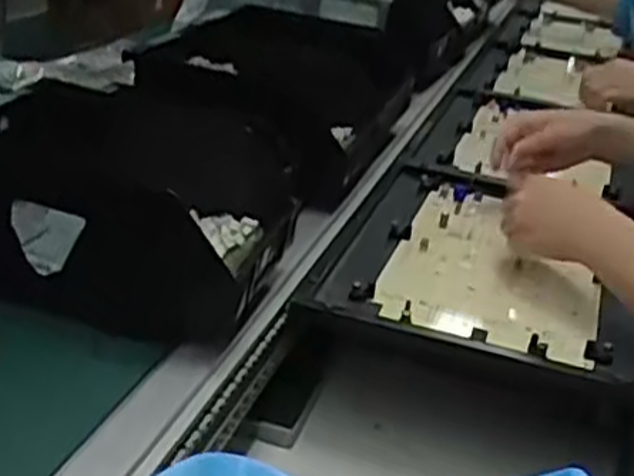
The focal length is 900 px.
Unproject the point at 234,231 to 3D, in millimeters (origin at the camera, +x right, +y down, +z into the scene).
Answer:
(-63, -5, 681)

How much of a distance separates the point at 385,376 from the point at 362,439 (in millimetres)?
54

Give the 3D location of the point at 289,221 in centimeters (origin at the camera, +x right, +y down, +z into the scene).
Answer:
(-2.0, -1.2, 68.1)

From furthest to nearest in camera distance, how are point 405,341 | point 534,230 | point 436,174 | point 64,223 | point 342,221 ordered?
point 436,174
point 342,221
point 534,230
point 405,341
point 64,223

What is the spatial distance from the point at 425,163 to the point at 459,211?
0.400 ft

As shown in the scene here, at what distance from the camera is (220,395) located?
0.58m

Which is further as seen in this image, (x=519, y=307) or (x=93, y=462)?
(x=519, y=307)

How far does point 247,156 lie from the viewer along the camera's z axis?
2.210ft

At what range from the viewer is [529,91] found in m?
1.14

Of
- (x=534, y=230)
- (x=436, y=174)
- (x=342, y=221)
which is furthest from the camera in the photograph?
(x=436, y=174)

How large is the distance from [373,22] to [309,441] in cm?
55.6

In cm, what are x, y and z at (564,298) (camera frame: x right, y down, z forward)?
(20.8, 5.1, 76.9)

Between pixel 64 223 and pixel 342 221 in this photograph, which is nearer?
pixel 64 223

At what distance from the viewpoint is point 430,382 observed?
68.7cm

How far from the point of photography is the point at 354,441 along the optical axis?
0.70 m

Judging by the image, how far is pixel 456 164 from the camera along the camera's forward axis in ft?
3.15

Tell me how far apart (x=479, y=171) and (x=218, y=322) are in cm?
42.3

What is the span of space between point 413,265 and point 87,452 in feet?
1.19

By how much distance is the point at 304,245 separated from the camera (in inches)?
30.51

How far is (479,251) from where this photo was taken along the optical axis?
79.5 cm

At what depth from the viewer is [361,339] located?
2.228ft

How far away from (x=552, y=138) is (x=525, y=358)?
0.26 metres

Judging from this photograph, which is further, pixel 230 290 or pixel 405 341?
pixel 405 341
